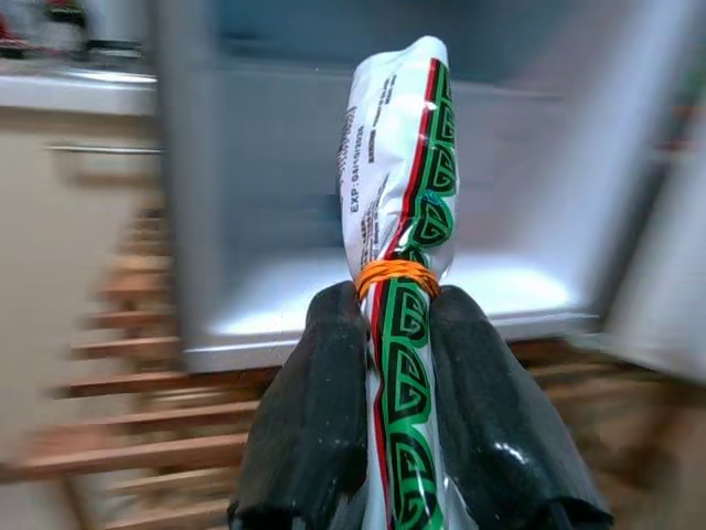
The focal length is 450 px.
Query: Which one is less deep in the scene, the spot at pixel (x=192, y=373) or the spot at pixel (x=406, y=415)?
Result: spot at pixel (x=406, y=415)
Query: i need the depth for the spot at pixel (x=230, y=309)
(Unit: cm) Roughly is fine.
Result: 36
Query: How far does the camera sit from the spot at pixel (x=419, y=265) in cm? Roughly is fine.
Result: 9
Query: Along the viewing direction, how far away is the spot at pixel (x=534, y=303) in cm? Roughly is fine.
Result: 43
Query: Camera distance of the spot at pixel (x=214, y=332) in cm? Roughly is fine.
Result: 35
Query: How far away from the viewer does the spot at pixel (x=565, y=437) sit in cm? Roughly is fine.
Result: 6
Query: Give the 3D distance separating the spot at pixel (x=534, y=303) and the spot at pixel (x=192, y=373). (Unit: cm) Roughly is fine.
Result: 32
